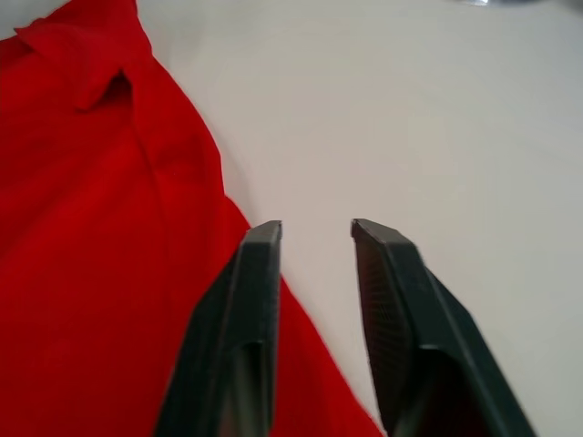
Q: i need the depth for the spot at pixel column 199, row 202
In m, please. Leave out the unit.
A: 0.203
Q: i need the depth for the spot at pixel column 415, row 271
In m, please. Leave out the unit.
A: 0.067
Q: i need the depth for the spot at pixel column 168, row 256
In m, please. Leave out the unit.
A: 0.182
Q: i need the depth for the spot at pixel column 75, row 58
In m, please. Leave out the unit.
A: 0.277
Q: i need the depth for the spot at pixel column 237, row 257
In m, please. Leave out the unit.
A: 0.072
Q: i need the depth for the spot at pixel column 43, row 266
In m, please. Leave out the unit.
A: 0.175
